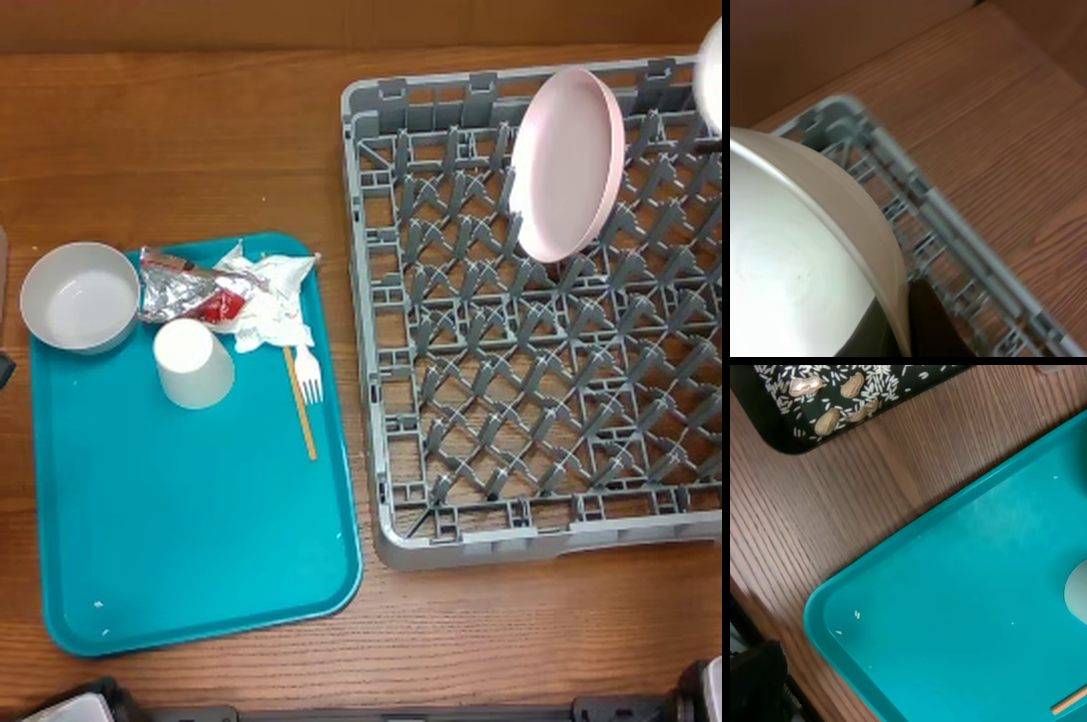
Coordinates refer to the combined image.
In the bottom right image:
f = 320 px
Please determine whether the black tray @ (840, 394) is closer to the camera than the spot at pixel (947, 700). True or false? true
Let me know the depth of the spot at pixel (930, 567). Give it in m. 0.309 meters
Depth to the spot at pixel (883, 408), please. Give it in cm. 27.2 centimeters
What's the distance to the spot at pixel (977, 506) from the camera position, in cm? 29.1 centimeters
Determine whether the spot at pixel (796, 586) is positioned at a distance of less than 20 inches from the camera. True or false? true
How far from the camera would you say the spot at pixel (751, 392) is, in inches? 9.9 inches
